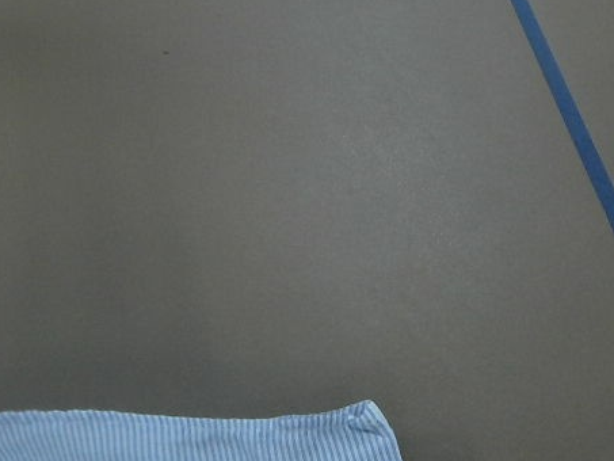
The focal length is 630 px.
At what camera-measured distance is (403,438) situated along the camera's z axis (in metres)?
0.270

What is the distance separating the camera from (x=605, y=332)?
0.283m

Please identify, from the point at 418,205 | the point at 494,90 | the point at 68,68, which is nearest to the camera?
the point at 418,205

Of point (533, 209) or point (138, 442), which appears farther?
point (533, 209)

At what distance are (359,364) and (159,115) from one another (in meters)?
0.180

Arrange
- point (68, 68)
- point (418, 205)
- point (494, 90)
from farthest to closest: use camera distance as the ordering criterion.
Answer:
point (68, 68)
point (494, 90)
point (418, 205)

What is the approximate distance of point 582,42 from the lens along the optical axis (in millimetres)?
360

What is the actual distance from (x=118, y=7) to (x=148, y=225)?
0.517ft

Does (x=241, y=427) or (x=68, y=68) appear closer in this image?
(x=241, y=427)

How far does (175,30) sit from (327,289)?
0.193 meters

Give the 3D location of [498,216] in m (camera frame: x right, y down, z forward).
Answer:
(0.097, -0.007, 0.314)

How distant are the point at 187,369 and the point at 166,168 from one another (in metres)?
0.111

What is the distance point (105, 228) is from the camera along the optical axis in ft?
1.070

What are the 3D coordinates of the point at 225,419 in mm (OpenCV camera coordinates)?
(-36, 84, 280)

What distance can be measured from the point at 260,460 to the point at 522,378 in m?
0.121

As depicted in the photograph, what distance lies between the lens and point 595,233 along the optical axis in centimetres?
30.5

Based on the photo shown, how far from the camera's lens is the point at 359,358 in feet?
0.942

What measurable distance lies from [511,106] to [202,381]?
0.718ft

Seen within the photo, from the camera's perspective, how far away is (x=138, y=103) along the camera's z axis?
1.184 ft

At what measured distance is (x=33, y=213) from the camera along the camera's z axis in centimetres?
33.3

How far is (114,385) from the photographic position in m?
0.290

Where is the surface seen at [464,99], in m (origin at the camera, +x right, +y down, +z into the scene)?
(0.088, -0.073, 0.347)

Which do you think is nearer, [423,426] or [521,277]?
[423,426]
